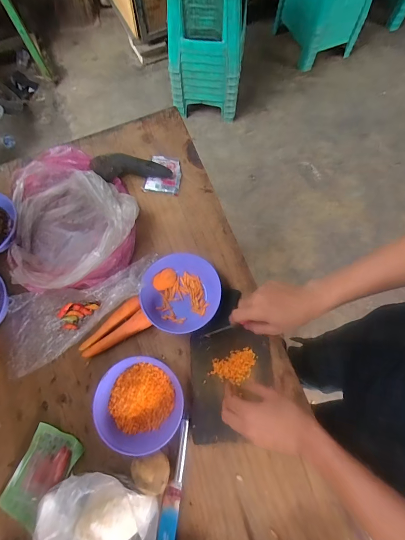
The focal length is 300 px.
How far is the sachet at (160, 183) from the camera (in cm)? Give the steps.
Edges: (165, 157), (159, 193)
Real size ≈ 8.2 cm
Size in the image = sqrt((165 - 159)^2 + (193 - 157)^2) = 36 px
Depth = focal length * real size / size in the image = 300 * 8.2 / 36 = 68.3 cm
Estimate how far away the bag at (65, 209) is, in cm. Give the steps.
Edges: (74, 147), (74, 288)
Real size ≈ 29.2 cm
Size in the image = 288 - 147 = 141 px
Depth = focal length * real size / size in the image = 300 * 29.2 / 141 = 62.1 cm
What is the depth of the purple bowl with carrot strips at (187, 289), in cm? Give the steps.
Edges: (138, 293), (221, 293)
Real size ≈ 15.4 cm
Size in the image = 221 - 138 = 83 px
Depth = focal length * real size / size in the image = 300 * 15.4 / 83 = 55.7 cm
